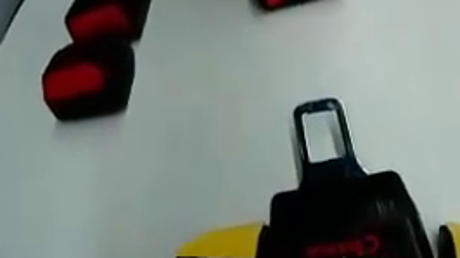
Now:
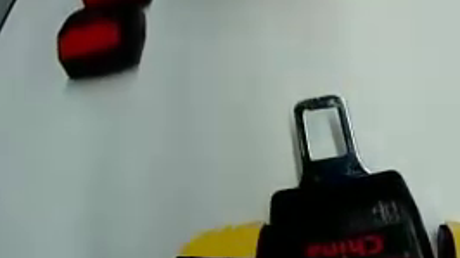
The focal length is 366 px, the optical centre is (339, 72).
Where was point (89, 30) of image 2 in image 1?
[74, 71]
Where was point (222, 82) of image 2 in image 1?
[211, 128]
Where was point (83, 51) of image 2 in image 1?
[69, 93]
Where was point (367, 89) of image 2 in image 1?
[365, 138]
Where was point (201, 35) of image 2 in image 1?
[191, 73]
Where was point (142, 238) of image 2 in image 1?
out of view
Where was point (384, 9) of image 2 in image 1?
[386, 44]
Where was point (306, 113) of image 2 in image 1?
moved
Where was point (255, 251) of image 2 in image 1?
on the gripper
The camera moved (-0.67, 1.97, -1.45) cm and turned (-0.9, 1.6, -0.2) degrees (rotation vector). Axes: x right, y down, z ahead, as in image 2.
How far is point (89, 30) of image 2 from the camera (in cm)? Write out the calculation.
In image 1: (74, 71)
Lens distortion: too large to triangulate
Estimated depth ≈ 17.0 cm
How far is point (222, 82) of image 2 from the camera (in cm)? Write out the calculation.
In image 1: (211, 128)
Lens distortion: too large to triangulate
Estimated depth ≈ 18.6 cm
